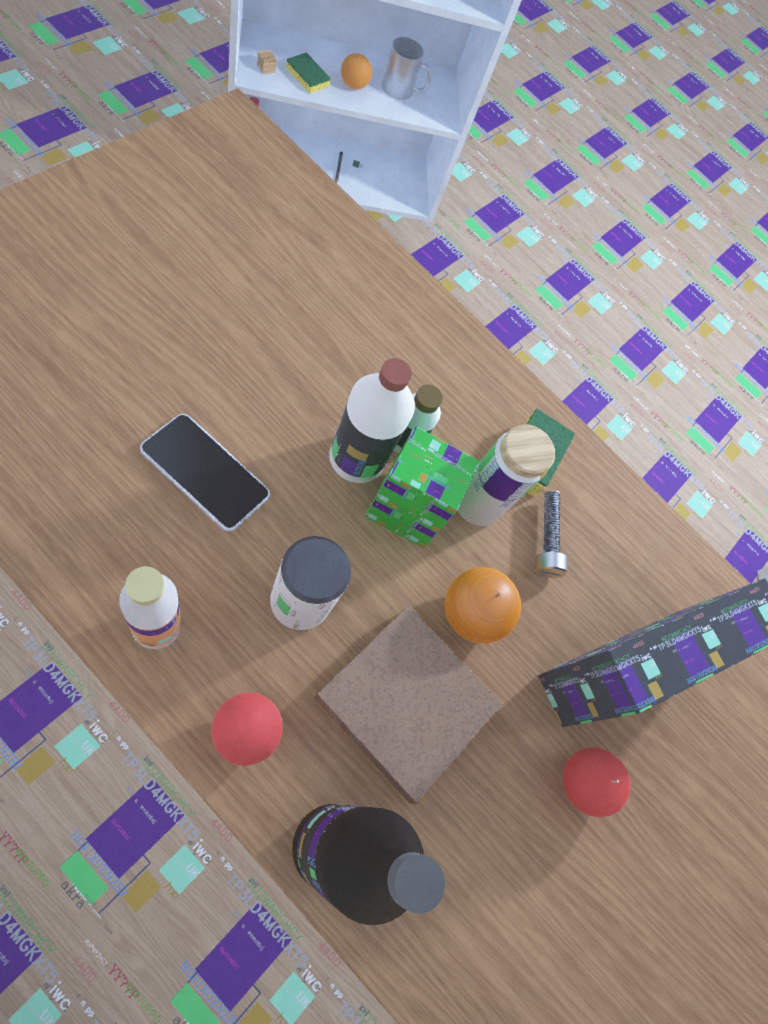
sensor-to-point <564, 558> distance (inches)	31.6
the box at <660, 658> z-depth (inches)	25.6
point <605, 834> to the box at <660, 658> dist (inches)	8.7
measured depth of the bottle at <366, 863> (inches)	17.7
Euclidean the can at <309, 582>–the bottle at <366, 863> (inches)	9.9
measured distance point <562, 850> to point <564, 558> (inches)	12.3
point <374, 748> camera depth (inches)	26.7
